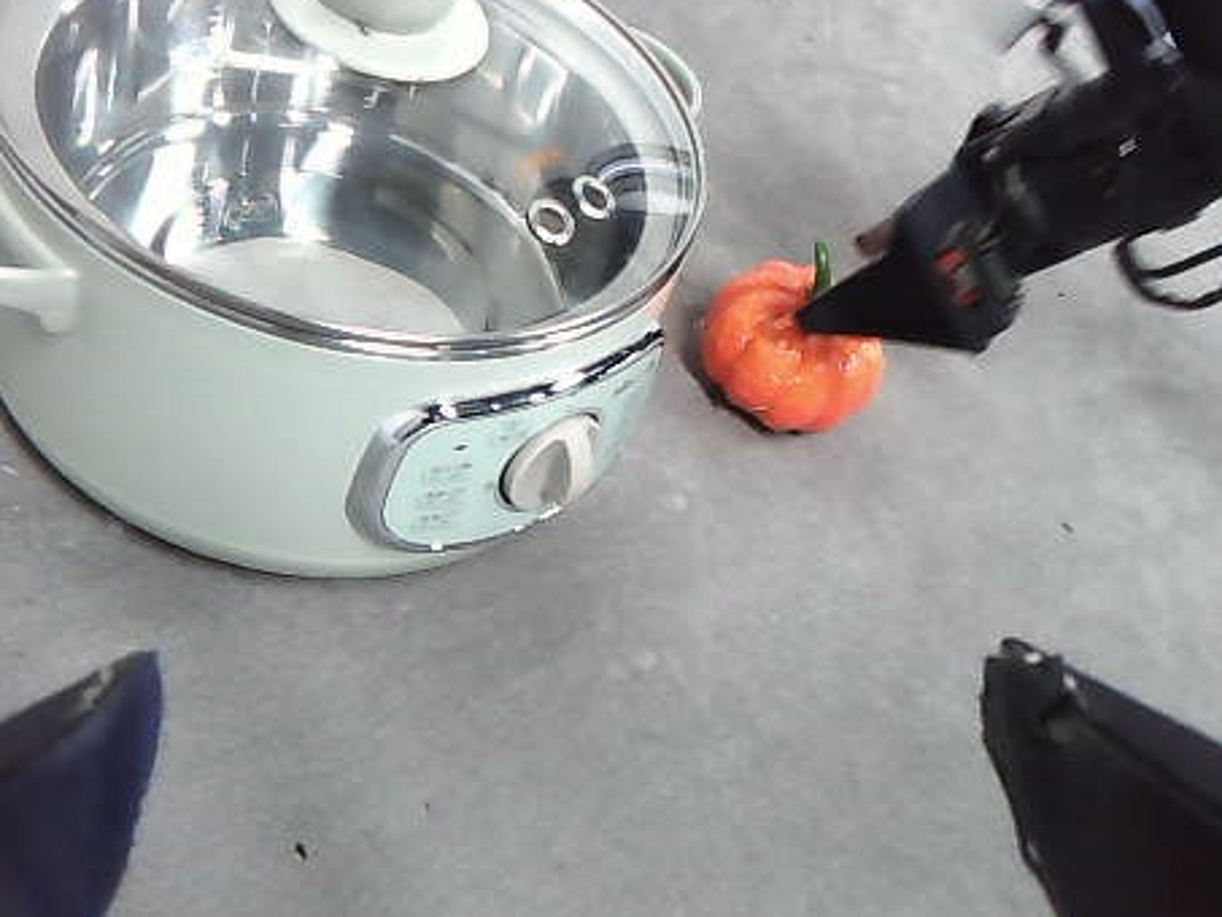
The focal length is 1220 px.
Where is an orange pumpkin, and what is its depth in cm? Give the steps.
Position in the image: (802, 381)
Edge pixels: (743, 273), (834, 425)
Size in pixels = √((834 − 743)² + (425 − 273)²) = 177 px
True size ≈ 8.1 cm
Depth = focal length × true size ÷ size in pixels = 1220 × 8.1 ÷ 177 = 55.8 cm
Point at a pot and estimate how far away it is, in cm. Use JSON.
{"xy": [333, 195], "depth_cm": 52.1}
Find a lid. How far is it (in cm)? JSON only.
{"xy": [273, 179], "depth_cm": 51.1}
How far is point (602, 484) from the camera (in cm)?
51.8
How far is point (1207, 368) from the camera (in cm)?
71.0
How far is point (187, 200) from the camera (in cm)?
49.7
